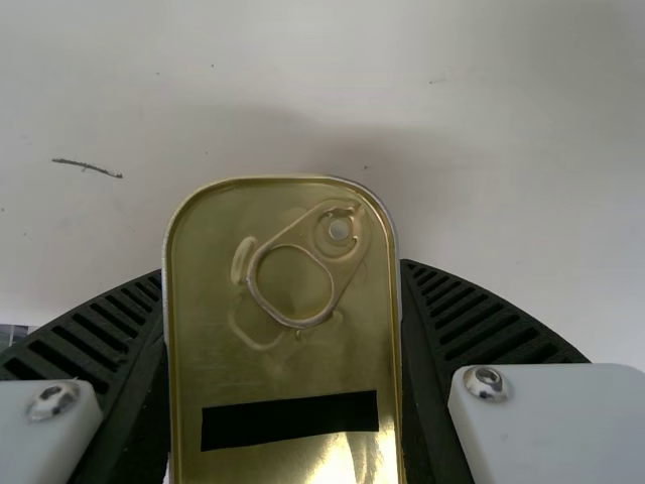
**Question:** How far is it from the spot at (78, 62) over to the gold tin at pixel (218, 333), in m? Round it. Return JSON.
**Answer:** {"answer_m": 0.10}

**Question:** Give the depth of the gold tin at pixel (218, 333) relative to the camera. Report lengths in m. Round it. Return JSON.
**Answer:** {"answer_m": 0.09}

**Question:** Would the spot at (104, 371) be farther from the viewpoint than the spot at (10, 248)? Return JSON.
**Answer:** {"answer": false}

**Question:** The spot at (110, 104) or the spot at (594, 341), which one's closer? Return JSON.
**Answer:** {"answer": "spot at (110, 104)"}

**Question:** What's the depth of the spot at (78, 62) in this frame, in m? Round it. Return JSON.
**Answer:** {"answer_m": 0.13}

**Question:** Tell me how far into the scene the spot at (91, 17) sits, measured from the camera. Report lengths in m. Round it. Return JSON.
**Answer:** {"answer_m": 0.13}

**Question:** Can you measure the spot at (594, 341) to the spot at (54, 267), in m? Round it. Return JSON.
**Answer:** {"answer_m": 0.20}

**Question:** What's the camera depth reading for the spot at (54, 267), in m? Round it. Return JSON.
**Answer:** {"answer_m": 0.13}

